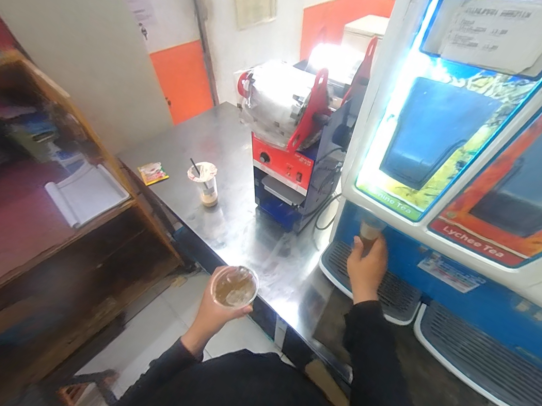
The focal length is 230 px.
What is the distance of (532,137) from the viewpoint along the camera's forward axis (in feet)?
0.689

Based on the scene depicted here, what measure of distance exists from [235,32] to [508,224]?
1.782 m

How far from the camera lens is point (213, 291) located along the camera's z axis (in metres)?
0.435

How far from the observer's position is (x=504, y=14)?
178mm

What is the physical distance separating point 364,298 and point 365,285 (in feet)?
0.079

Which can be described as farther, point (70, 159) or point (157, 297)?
point (157, 297)

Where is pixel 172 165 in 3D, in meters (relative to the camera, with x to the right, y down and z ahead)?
(-0.405, -0.157, 0.943)

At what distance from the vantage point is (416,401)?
1.590 ft

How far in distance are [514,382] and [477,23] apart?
67.6cm

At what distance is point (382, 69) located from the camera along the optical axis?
0.266m

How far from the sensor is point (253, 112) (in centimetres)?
47.1

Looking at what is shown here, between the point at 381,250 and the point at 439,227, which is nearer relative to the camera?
the point at 439,227

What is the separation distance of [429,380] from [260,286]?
16.96 inches

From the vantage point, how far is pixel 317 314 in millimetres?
622

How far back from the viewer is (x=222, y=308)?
0.418 m

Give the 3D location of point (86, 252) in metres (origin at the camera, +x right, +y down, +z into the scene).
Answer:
(-1.039, 0.277, 1.287)

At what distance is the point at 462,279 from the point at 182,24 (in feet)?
5.671

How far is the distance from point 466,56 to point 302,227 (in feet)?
2.087

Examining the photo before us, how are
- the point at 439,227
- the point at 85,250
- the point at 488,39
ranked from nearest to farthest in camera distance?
the point at 488,39 → the point at 439,227 → the point at 85,250

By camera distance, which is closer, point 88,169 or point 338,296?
point 338,296

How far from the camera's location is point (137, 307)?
1.305 meters

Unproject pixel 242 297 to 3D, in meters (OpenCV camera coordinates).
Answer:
(-0.053, 0.179, 0.433)

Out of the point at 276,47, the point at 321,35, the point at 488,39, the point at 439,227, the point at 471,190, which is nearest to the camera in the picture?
the point at 488,39
